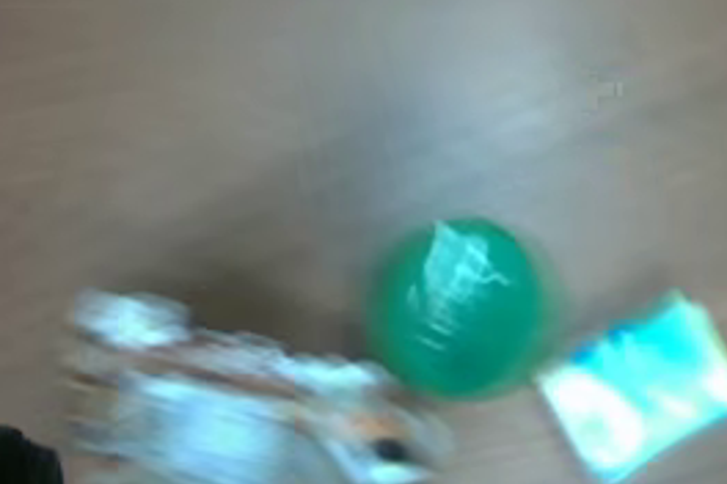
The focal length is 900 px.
How much does the small teal packet located at (x=651, y=383) measure along its longest side? (Unit: centimetres) Round it.
=> Roughly 8 centimetres at its longest.
What width must the gripper clear to close on the small teal packet located at (x=651, y=383)? (Unit: centimetres) Round it.
=> Probably around 6 centimetres.
From this photo, how wide is the green-lidded jar located at (x=461, y=306)? (Unit: centimetres) Round it.
=> The green-lidded jar located at (x=461, y=306): about 7 centimetres.
